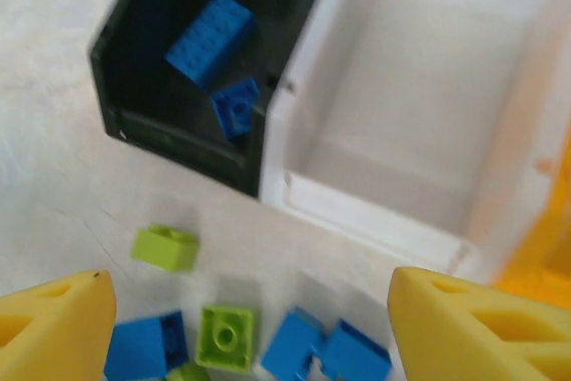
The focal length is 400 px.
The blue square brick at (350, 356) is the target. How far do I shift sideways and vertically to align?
right 2.1 in; down 4.4 in

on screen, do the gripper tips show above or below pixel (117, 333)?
above

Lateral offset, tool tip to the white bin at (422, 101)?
right 4.4 in

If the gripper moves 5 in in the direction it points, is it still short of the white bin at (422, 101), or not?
yes

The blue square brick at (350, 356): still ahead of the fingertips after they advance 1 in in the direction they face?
yes

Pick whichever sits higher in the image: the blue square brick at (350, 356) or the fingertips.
the fingertips

